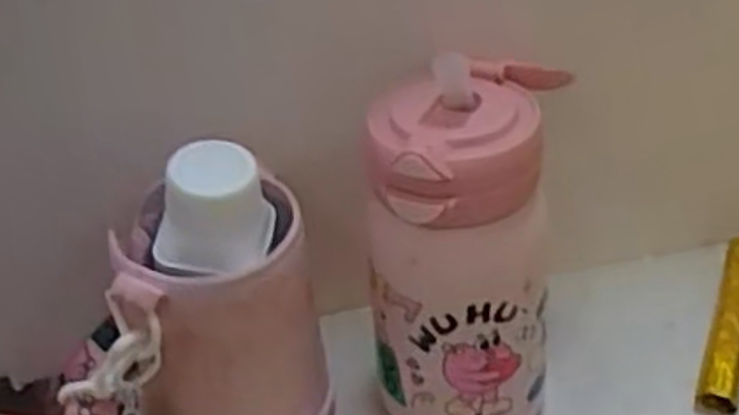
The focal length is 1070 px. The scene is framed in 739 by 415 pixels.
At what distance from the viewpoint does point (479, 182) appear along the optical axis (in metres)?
0.43

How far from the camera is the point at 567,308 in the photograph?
2.010ft

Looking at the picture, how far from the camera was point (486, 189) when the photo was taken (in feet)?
1.43

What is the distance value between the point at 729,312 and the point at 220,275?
277mm

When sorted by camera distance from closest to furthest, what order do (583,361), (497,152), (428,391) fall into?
(497,152)
(428,391)
(583,361)

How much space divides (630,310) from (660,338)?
28 millimetres

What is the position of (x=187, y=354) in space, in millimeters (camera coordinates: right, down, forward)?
(-80, 65, 471)

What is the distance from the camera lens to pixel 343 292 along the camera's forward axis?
594 millimetres

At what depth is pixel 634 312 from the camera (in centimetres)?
59.7

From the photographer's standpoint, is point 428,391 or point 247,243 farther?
point 428,391

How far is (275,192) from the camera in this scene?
498 millimetres

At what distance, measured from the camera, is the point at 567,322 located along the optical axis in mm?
603

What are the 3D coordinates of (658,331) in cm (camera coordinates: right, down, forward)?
(15.8, 6.8, 58.1)

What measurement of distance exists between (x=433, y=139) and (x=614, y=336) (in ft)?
0.69

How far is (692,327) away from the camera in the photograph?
1.885ft

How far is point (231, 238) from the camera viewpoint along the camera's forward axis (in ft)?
1.47

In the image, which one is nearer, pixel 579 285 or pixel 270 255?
pixel 270 255

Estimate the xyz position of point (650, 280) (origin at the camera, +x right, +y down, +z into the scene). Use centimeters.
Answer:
(16.2, 4.2, 61.6)

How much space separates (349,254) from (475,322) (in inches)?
5.10

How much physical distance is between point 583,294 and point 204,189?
0.27 m

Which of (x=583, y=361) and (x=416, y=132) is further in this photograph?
(x=583, y=361)

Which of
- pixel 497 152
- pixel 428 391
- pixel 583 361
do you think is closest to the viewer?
pixel 497 152
